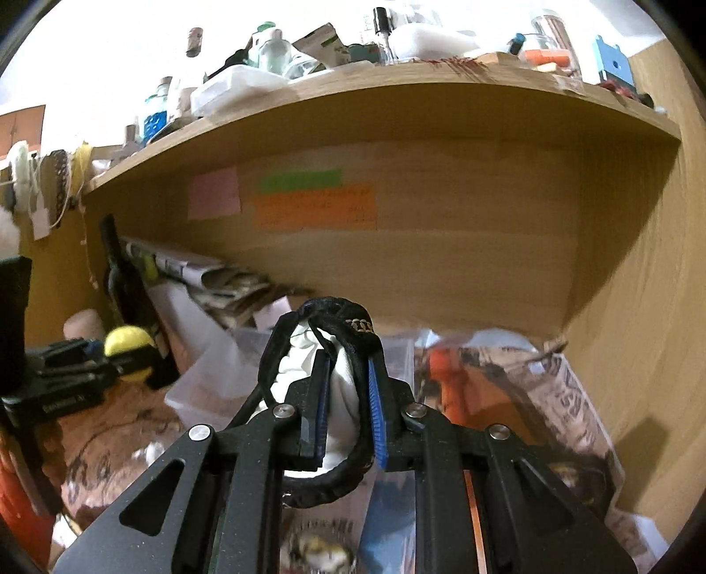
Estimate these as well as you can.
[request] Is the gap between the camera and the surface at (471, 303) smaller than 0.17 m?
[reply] no
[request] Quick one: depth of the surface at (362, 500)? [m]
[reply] It's roughly 0.202 m from the lens.
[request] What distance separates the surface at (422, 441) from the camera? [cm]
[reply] The camera is 6.6 cm from the surface at (422, 441).
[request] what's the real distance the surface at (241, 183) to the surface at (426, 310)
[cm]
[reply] ~37.5 cm
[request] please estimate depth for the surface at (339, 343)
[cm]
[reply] 11.6 cm, roughly.
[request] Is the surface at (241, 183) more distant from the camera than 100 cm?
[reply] no
